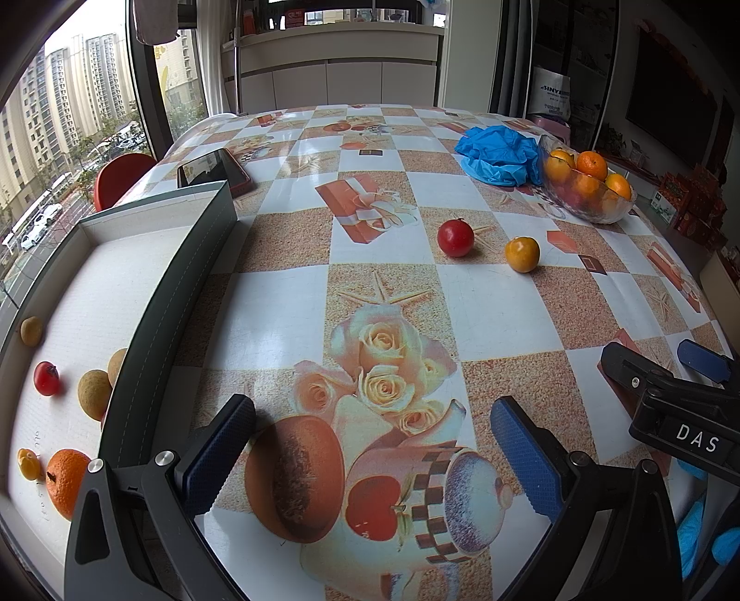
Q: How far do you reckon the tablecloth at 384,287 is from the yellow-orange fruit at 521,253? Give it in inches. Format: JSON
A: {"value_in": 3.4}
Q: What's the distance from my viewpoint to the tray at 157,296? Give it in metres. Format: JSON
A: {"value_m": 0.107}
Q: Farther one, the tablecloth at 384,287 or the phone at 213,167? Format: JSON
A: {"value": "phone"}
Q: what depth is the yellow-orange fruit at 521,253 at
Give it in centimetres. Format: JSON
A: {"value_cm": 15.1}
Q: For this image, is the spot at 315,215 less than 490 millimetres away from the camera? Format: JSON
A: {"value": true}
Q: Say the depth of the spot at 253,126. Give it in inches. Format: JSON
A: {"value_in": 15.4}
